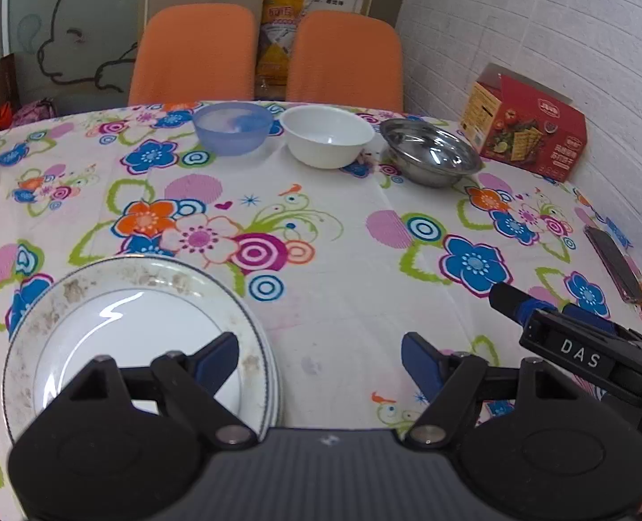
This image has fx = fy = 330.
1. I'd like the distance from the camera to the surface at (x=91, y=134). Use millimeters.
386 millimeters
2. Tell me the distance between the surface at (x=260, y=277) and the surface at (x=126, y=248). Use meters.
0.127 meters
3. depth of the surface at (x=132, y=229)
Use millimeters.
276 millimeters
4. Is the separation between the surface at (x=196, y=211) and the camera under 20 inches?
yes
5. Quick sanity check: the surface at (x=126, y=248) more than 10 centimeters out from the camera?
yes
